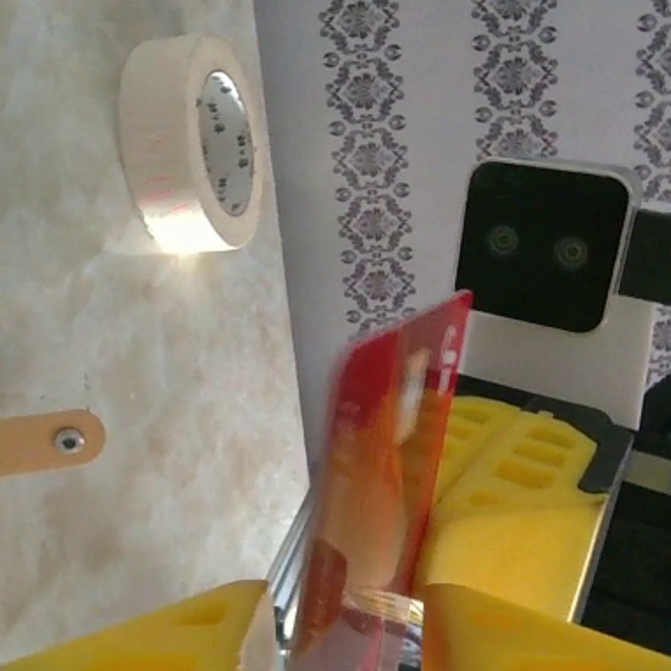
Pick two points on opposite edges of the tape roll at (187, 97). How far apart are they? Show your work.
Real size ≈ 10.8 cm
Edge pixels: (181, 38), (198, 249)
Size in the image = √((198 − 181)² + (249 − 38)²) = 212 px
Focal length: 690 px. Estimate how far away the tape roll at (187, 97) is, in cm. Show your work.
Distance = focal length × real size ÷ size in the image = 690 × 10.8 ÷ 212 = 35.2 cm
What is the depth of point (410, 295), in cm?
67.1
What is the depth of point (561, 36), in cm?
57.4
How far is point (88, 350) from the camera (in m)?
0.31
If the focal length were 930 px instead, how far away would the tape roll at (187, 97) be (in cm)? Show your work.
Distance = focal length × real size ÷ size in the image = 930 × 10.8 ÷ 212 = 47.4 cm
